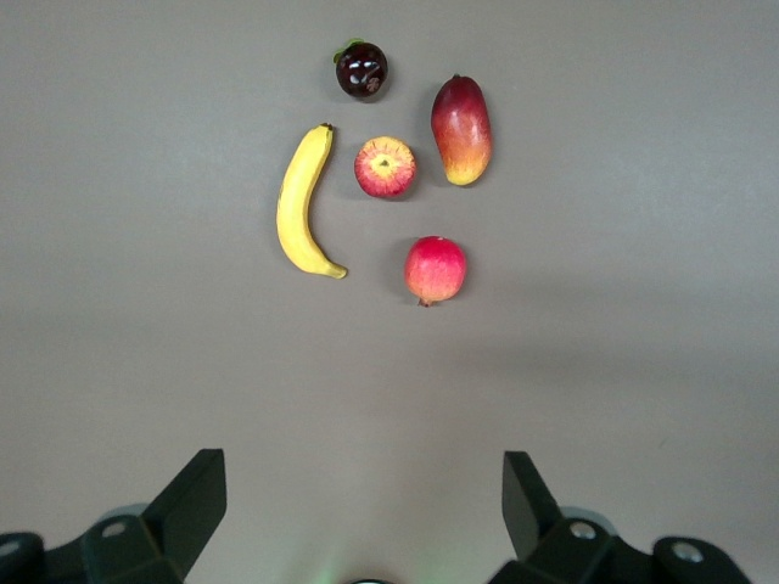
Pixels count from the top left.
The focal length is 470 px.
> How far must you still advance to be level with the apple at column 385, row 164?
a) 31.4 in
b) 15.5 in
b)
